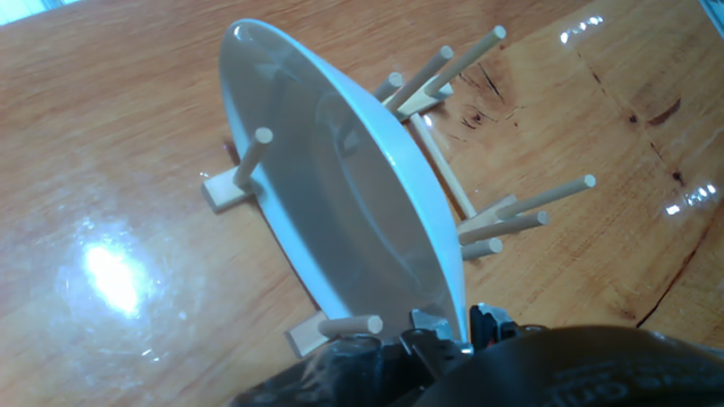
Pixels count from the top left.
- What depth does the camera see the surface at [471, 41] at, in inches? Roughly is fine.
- Roughly 18 inches.
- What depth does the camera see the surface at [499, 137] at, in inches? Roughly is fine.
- Roughly 18 inches.
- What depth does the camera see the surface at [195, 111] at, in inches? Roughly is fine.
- Roughly 14 inches.
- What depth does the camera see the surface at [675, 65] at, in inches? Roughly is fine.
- Roughly 22 inches.
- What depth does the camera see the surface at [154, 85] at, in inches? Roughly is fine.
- Roughly 14 inches.
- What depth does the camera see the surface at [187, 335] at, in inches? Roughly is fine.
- Roughly 13 inches.
